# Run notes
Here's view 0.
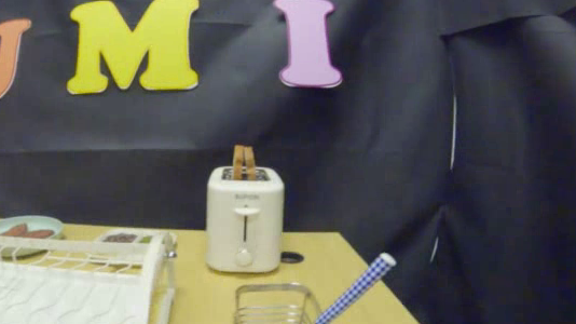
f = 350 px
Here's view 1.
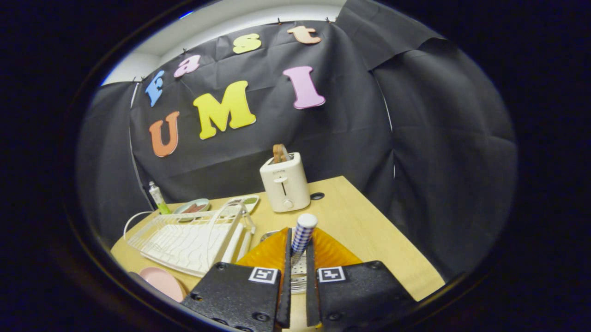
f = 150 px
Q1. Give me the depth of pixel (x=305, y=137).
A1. From the viewpoint of this photo, pixel (x=305, y=137) is 27.7 inches away.

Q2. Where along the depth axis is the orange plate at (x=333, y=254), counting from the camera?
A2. The scene depth at the orange plate at (x=333, y=254) is 3.4 inches.

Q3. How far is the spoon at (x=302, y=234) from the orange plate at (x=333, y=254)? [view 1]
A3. The orange plate at (x=333, y=254) lies at a distance from the spoon at (x=302, y=234) of about 1.1 inches.

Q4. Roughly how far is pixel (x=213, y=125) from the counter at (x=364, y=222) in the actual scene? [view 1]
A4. The estimated distance from the counter at (x=364, y=222) to pixel (x=213, y=125) is 31.9 inches.

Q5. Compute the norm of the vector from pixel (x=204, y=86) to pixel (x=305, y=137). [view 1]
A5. Pixel (x=204, y=86) and pixel (x=305, y=137) are 27.4 inches apart.

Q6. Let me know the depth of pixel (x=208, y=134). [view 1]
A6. Relative to the camera, pixel (x=208, y=134) sits at a depth of 26.2 inches.

